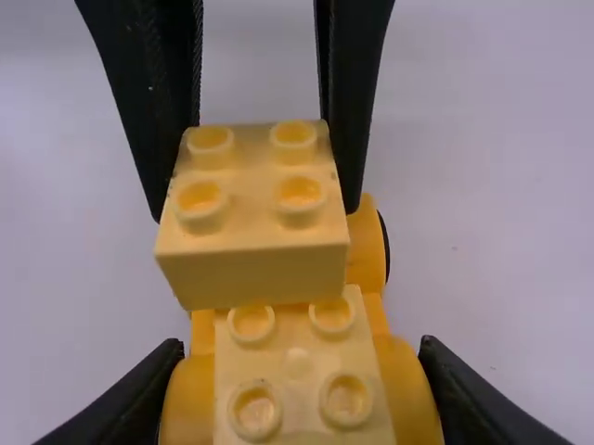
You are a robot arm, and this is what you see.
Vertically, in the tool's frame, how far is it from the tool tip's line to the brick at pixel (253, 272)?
You need 36mm up.

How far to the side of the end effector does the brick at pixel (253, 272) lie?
Something like 9mm left.

